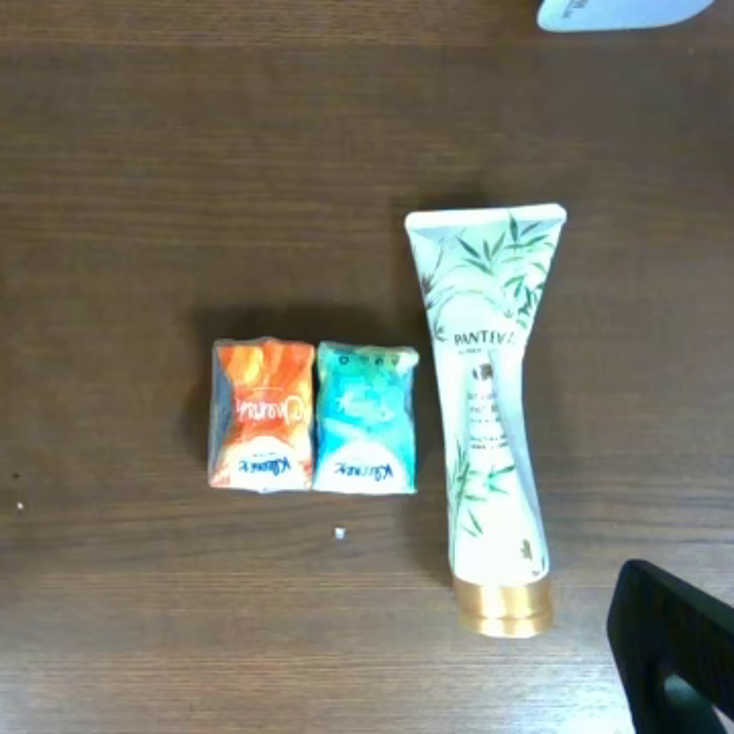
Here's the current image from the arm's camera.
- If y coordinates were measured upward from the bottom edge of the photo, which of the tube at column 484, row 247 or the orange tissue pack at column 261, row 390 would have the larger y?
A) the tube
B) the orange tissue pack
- A
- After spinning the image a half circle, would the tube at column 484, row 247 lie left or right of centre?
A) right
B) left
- B
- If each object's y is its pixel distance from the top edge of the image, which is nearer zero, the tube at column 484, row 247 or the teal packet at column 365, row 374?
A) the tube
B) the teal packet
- A
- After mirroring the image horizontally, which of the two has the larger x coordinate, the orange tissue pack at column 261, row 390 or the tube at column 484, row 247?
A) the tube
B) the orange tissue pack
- B
